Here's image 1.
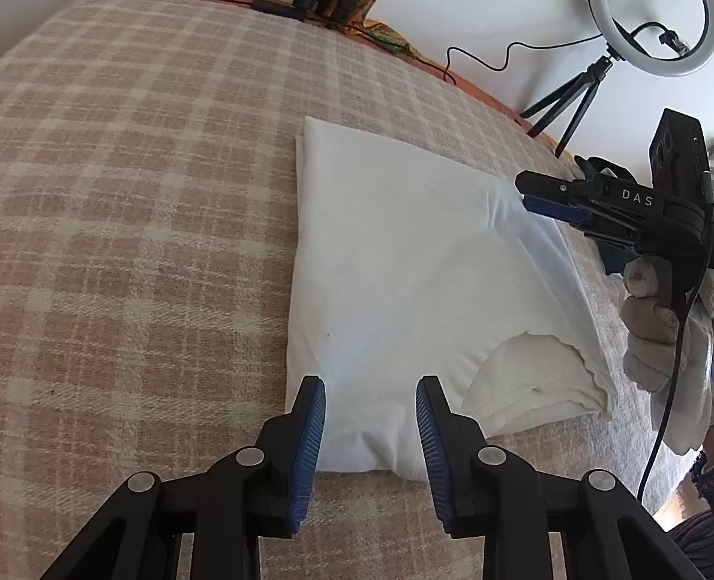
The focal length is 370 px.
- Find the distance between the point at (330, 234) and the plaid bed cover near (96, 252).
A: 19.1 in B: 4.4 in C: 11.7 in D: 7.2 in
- B
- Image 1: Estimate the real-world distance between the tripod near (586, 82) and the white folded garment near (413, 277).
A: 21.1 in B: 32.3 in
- A
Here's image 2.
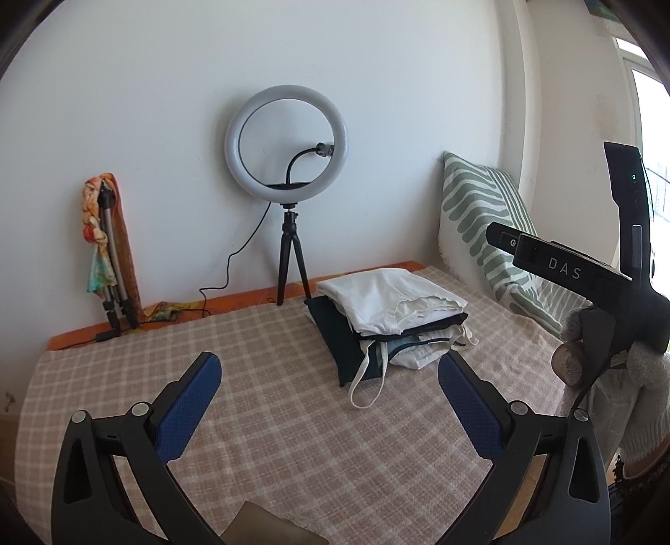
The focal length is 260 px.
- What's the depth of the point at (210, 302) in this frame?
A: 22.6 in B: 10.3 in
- A
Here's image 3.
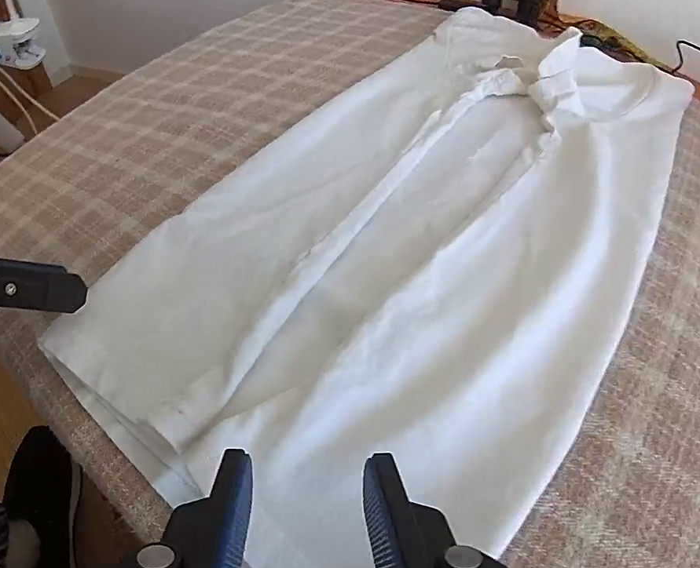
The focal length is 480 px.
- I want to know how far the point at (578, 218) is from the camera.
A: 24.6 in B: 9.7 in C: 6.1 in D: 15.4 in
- B
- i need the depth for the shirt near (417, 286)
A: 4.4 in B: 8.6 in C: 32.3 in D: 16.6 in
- B
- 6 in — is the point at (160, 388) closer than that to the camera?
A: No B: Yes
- A
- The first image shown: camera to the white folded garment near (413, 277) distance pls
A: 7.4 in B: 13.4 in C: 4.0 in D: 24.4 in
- A
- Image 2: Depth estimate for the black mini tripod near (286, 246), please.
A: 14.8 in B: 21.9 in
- B
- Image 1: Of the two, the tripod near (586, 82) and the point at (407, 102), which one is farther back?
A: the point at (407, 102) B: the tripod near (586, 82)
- B
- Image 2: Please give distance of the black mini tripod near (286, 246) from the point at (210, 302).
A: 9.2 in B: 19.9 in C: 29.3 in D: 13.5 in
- A
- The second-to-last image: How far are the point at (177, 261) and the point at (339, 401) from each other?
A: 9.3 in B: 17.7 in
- B
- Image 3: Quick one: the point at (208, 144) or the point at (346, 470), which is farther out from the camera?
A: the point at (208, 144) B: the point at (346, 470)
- A
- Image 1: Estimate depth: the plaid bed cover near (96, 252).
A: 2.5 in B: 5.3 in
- B
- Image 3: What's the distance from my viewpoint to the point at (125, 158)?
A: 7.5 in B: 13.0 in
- B
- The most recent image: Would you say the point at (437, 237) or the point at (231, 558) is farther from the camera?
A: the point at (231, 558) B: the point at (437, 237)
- B
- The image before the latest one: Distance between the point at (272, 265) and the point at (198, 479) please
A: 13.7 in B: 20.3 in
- B
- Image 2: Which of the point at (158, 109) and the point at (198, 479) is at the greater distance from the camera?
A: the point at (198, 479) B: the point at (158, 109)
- B
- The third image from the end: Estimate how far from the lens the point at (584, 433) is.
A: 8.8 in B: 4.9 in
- A
